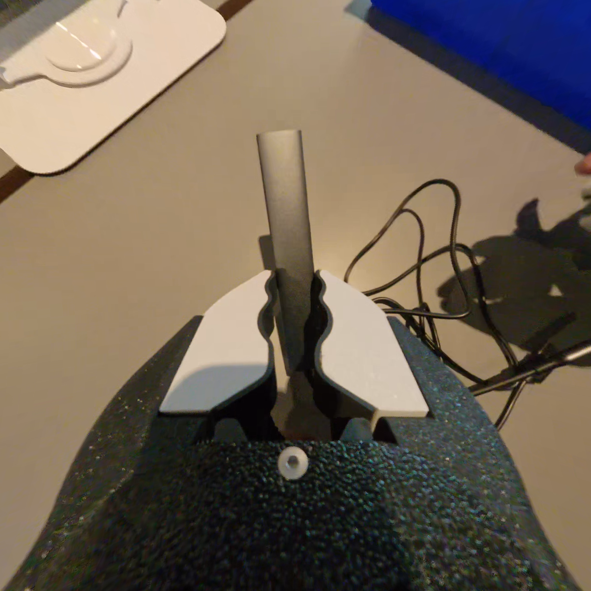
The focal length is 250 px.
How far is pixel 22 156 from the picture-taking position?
0.203 meters

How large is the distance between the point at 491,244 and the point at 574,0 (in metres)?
0.166

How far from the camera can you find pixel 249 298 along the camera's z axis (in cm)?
10.5

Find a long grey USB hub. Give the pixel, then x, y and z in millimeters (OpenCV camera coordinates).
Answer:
(284, 204), at (-5, -45, 123)

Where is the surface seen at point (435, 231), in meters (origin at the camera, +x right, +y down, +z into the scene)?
(0.109, -0.050, 0.194)

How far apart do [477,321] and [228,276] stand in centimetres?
18.4

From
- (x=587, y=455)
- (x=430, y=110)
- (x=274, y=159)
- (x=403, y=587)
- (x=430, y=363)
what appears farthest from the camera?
(x=430, y=110)

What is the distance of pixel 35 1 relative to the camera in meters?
0.243

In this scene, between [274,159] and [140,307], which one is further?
[140,307]

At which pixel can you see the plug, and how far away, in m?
[537,364], 0.170 m

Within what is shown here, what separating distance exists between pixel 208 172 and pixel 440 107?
0.695ft

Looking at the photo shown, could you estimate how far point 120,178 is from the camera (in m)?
0.204

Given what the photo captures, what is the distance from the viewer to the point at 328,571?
3.8 cm

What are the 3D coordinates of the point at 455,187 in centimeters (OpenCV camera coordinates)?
(13.0, -8.8, 20.1)

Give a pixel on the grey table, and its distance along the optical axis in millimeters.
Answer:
[127,255], 189 millimeters

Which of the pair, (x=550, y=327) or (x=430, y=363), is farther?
(x=550, y=327)

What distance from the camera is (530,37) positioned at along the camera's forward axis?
194 millimetres

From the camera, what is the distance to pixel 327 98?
0.729 ft

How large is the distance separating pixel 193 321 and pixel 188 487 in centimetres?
5.6

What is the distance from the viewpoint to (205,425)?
6.1 cm
